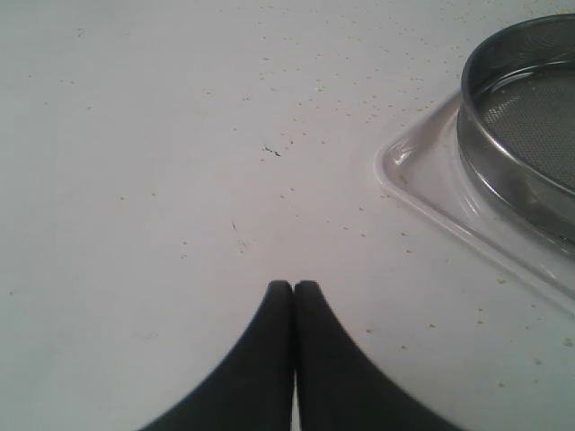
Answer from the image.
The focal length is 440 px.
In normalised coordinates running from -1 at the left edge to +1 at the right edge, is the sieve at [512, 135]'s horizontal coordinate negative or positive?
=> positive
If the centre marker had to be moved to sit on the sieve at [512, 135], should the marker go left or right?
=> right
